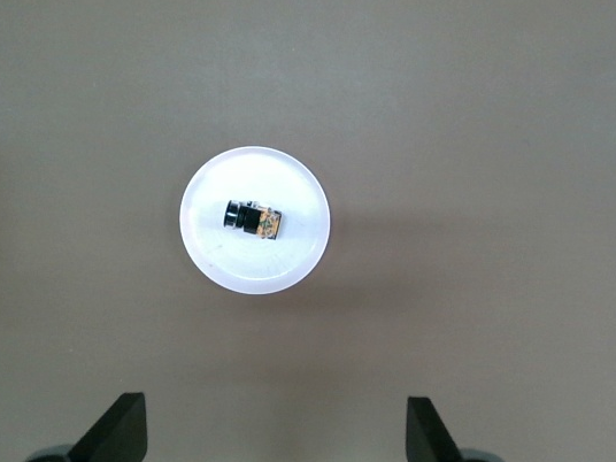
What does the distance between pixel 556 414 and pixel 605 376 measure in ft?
0.280

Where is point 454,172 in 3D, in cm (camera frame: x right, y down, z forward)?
(18.4, -7.3, 56.0)

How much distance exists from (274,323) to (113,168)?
28.5 centimetres

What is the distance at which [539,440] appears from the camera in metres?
0.630

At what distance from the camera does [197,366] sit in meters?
0.607

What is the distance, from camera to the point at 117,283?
58.4cm

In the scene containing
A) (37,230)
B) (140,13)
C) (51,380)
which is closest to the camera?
(140,13)

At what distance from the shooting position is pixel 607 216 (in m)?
0.572

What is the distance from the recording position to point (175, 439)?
62.8 centimetres

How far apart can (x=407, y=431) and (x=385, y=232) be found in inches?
17.27

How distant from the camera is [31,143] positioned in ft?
1.799

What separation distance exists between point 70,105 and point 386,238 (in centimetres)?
42.3

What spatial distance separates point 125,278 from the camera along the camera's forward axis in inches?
22.92

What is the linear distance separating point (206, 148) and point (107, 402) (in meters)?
0.383

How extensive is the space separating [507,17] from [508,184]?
196 millimetres

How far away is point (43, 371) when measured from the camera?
1.987ft

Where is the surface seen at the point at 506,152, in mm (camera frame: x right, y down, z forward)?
(248, -98, 556)

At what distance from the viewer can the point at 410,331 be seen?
59.9 centimetres

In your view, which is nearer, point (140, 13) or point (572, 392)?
point (140, 13)

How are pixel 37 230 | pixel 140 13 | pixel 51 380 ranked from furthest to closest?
1. pixel 51 380
2. pixel 37 230
3. pixel 140 13

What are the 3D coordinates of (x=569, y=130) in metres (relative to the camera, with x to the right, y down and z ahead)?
(0.325, -0.125, 0.551)

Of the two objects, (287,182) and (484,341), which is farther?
(484,341)
